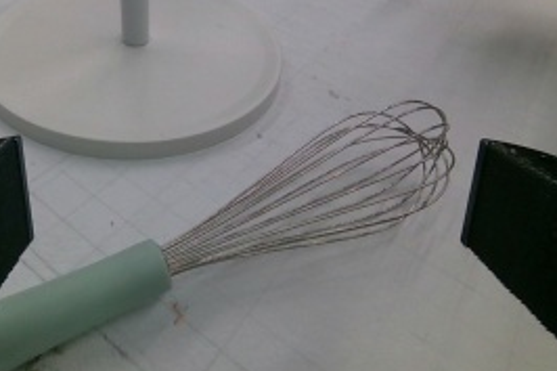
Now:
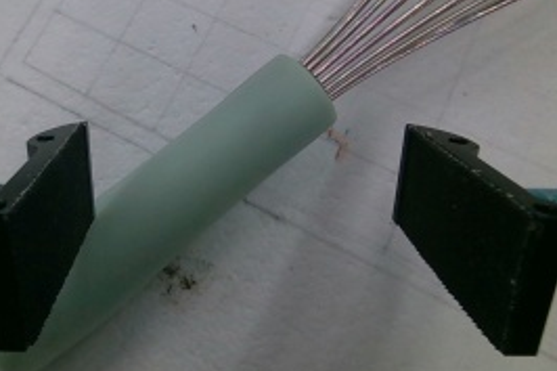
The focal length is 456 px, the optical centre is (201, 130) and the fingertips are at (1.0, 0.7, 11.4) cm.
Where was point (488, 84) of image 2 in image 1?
[283, 299]
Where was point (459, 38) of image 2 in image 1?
[270, 266]
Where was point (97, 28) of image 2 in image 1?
[53, 209]
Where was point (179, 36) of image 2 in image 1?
[100, 226]
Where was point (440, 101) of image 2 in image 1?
[251, 303]
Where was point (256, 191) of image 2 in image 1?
[112, 329]
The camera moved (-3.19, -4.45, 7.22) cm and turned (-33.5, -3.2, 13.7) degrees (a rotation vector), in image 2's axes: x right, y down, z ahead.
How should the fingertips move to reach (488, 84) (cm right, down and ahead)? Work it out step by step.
In image 1: (283, 299)
Lens distortion: small
Corrected for the turn = (283, 299) rotated by (33.5, 3.2, -13.7) degrees = (313, -1)
Parallax in x = 313 - 488 = -175 px
Pixels from centre = 313 - 201 = 112 px
Depth = (focal length * move right - pixels from centre * move ahead) / parallax = (456 * (-3.19) - 112 * 7.22) / (-175) = (-1454.64 - 808.64) / (-175) = -2263.28 / (-175) = 12.9 cm
Right of the camera = (x - centre x) * depth / focal length = (488 - 201) * 12.9 / 456 = 8.1 cm
Down from the camera = (y - centre y) * depth / focal length = (84 - 130) * 12.9 / 456 = -1.3 cm
Offset = (right, down, depth) - fingertips = (8.1, -1.3, 12.9) - (1.0, 0.7, 11.4) = (7.1, -2.0, 1.5) cm
Between the fingers? no
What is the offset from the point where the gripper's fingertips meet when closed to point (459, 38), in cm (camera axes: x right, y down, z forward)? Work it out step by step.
In image 1: (270, 266)
Lens distortion: small
Corrected for the turn = (270, 266) rotated by (33.5, 3.2, -13.7) degrees = (296, -30)
Parallax in x = 296 - 459 = -163 px
Pixels from centre = 296 - 201 = 95 px
Depth = (focal length * move right - pixels from centre * move ahead) / parallax = (456 * (-3.19) - 95 * 7.22) / (-163) = (-1454.64 - 685.9) / (-163) = -2140.54 / (-163) = 13.1 cm
Right of the camera = (x - centre x) * depth / focal length = (459 - 201) * 13.1 / 456 = 7.4 cm
Down from the camera = (y - centre y) * depth / focal length = (38 - 130) * 13.1 / 456 = -2.6 cm
Offset = (right, down, depth) - fingertips = (7.4, -2.6, 13.1) - (1.0, 0.7, 11.4) = (6.4, -3.3, 1.7) cm
Between the fingers? no
